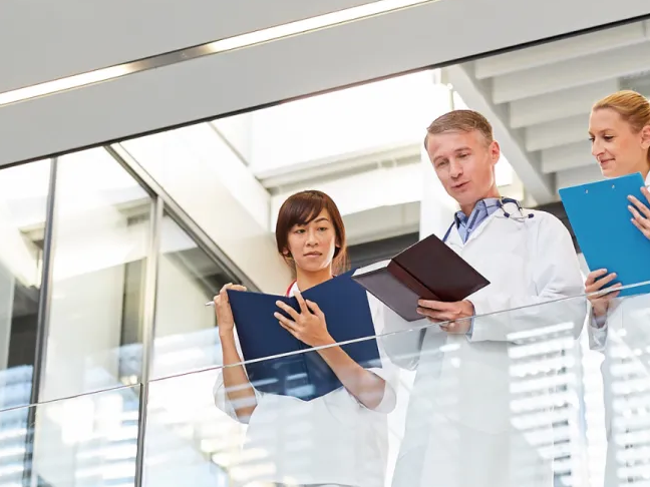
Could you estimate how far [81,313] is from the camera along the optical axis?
9757 millimetres

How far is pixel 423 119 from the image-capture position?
1093 cm

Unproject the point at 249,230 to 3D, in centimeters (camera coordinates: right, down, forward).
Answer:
(-56, -9, 1169)

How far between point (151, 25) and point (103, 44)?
19cm

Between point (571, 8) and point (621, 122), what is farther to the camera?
point (571, 8)

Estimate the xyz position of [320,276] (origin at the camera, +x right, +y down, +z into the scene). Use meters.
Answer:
(-0.01, 0.09, 4.46)

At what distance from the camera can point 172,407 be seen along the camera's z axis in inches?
168

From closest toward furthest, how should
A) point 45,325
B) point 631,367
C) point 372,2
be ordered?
point 631,367, point 372,2, point 45,325

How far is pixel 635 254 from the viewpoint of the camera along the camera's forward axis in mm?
3926

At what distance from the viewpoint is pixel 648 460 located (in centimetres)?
388

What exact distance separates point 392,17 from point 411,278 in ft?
4.43

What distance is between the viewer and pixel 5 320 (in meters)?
9.00

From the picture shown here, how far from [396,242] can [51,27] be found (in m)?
6.79

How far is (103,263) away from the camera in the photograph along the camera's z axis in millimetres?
10123

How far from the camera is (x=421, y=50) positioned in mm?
5191

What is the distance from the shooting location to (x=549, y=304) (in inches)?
154

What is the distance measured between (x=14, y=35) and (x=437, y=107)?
590 centimetres

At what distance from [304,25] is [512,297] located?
4.63 ft

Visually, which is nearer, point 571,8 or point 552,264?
point 552,264

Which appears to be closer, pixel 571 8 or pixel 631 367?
pixel 631 367

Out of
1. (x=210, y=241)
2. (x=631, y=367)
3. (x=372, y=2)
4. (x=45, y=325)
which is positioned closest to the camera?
(x=631, y=367)

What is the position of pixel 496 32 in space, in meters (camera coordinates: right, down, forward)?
(0.55, -0.68, 5.10)

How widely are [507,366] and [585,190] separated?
504 millimetres
